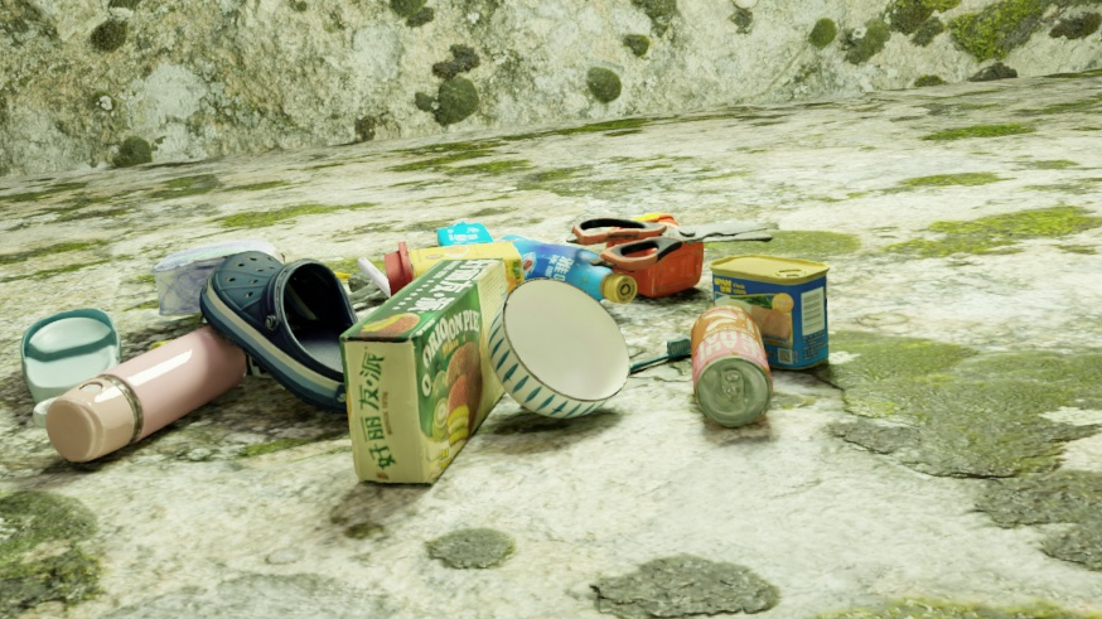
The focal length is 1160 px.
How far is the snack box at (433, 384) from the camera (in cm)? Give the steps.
Edge pixels: (431, 268), (431, 483)
Real span parallel to the image plane ≈ 17.1 cm
Apparent span = 483 - 268 = 215 px
Distance = focal length × real span / apparent span = 1160 × 17.1 / 215 = 92.3 cm
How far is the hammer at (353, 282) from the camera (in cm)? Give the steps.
Edge pixels: (157, 289), (390, 292)
Real span parallel to the image plane ≈ 25.7 cm
Apparent span = √((390 - 157)² + (292 - 289)²) = 233 px
Distance = focal length × real span / apparent span = 1160 × 25.7 / 233 = 127.9 cm
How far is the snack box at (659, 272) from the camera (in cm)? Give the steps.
Edge pixels: (612, 267), (702, 267)
Real span parallel to the image plane ≈ 9.9 cm
Apparent span = 702 - 612 = 90 px
Distance = focal length × real span / apparent span = 1160 × 9.9 / 90 = 127.6 cm
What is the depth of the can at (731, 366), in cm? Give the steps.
Edge pixels: (724, 305), (736, 427)
Real span parallel to the image plane ≈ 9.7 cm
Apparent span = √((736 - 724)² + (427 - 305)²) = 123 px
Distance = focal length × real span / apparent span = 1160 × 9.7 / 123 = 91.5 cm
